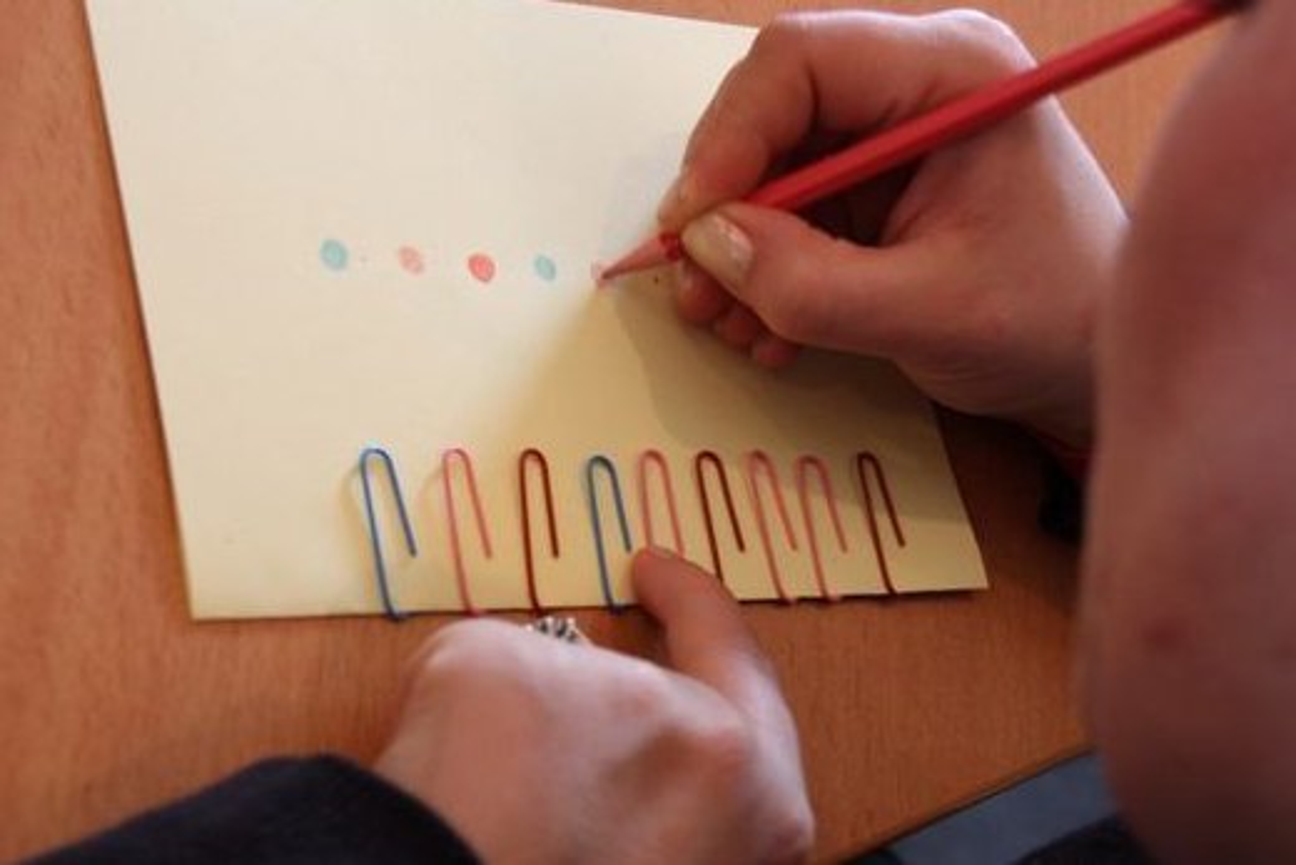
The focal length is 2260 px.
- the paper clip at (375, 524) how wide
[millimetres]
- Looks like 10 millimetres.
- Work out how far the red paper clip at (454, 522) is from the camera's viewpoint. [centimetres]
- Maybe 61.1 centimetres.
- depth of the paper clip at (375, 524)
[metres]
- I'd say 0.600 metres.
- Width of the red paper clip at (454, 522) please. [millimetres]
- Around 10 millimetres across.
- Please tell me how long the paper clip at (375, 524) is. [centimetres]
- About 4.6 centimetres, I think.
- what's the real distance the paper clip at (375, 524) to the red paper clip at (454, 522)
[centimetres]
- Roughly 2.3 centimetres in a straight line.
